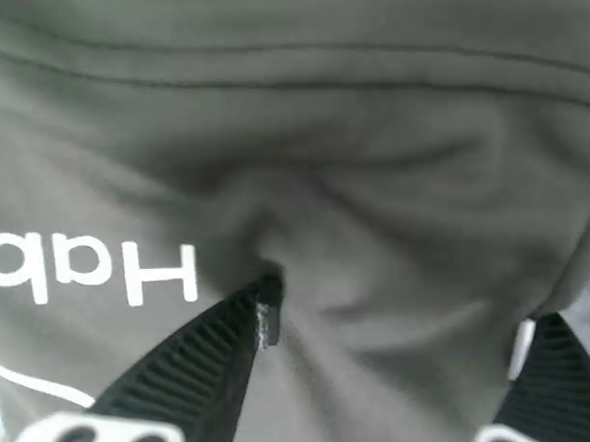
1. How far is the dark shirt at <322, 134> from point <403, 191>? A rough figure will do.
1 inch.
2. Is the dark shirt at <322, 134> more distant from the camera than 2 inches? Answer yes or no.
Yes.
3. depth from camera for point <68, 323>
A rough figure will do.
5 inches.
4. how far between point <504, 261> and point <68, 323>
A rough figure will do.
5 inches.
